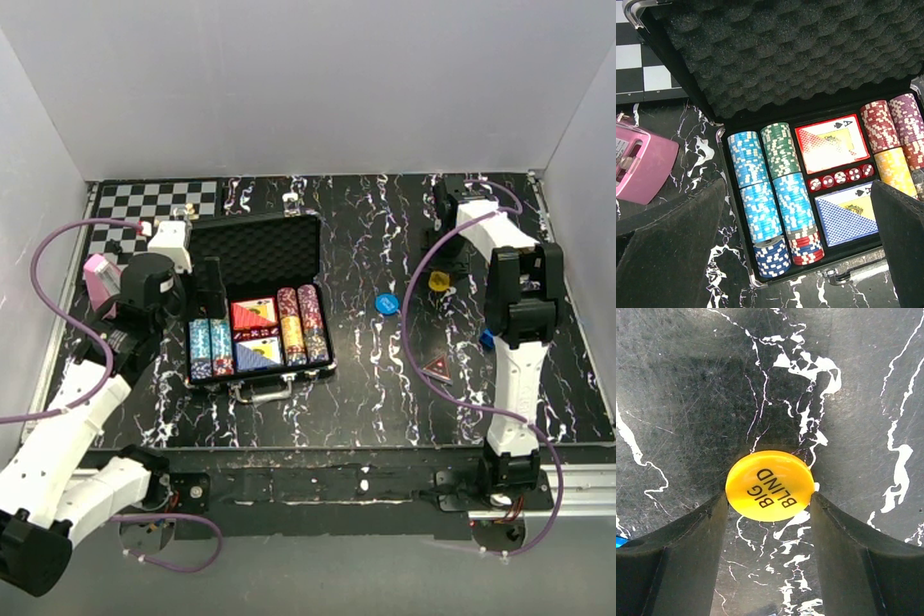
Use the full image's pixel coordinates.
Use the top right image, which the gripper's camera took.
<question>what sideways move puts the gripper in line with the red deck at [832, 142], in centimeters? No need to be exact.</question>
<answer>right: 5 cm</answer>
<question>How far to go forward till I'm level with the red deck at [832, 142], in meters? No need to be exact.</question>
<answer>0.16 m</answer>
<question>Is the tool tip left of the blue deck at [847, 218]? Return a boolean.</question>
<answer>true</answer>
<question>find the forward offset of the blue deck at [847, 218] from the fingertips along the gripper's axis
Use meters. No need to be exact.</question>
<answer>0.06 m</answer>
